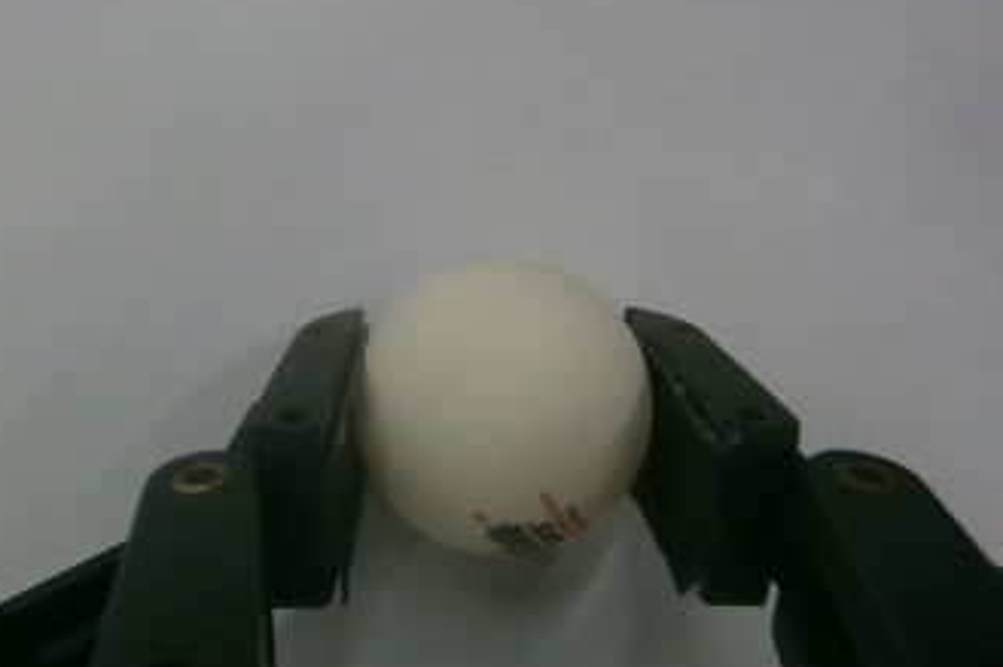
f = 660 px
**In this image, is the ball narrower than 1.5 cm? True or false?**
False

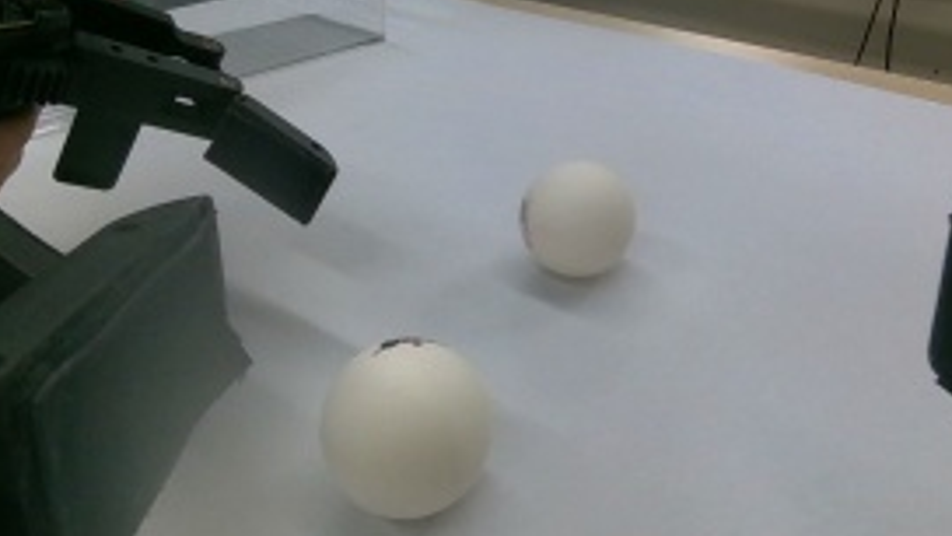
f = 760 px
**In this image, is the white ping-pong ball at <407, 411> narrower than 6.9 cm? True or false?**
True

